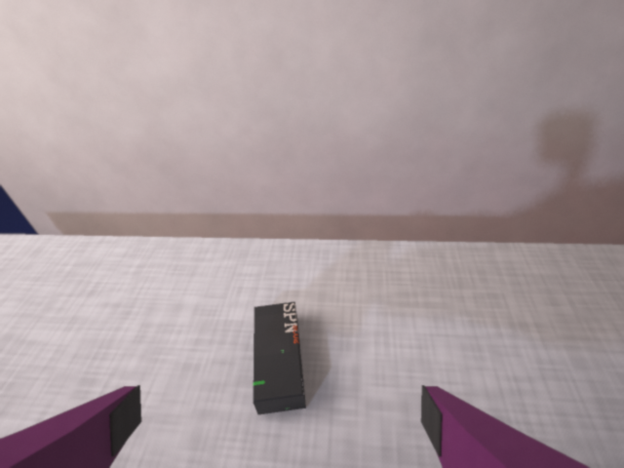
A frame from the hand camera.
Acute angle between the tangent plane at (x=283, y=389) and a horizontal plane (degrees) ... 0°
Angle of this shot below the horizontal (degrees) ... 42°
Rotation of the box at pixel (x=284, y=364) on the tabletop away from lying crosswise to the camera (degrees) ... 84°
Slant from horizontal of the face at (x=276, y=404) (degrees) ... 89°
